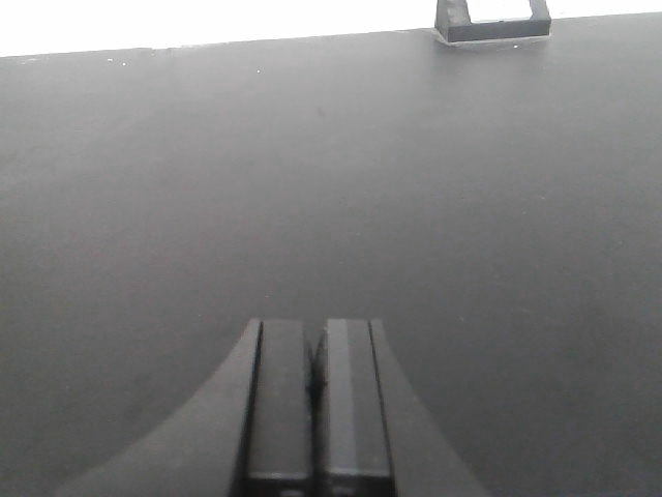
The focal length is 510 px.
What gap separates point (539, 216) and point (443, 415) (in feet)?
0.642

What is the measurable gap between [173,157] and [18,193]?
14.0 centimetres

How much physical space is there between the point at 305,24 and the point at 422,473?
88.5 cm

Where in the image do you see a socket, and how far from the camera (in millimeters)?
(494, 25), 768 millimeters

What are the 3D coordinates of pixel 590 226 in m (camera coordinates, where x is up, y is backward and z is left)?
(0.000, -0.373, -0.196)

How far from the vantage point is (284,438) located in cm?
8.2

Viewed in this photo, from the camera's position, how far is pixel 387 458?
0.074 m

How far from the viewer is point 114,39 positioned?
860 millimetres

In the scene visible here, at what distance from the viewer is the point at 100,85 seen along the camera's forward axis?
701 mm

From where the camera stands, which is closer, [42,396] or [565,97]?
[42,396]

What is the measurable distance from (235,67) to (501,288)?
1.778 feet

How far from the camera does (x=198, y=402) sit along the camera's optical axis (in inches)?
3.36

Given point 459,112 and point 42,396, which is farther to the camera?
point 459,112

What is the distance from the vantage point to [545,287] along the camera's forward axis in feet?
1.051

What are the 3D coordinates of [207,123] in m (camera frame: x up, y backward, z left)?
(0.114, -0.573, 0.125)

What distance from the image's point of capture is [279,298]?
12.48 inches

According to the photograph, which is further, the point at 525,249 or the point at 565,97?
the point at 565,97

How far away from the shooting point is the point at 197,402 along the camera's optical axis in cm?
8.5
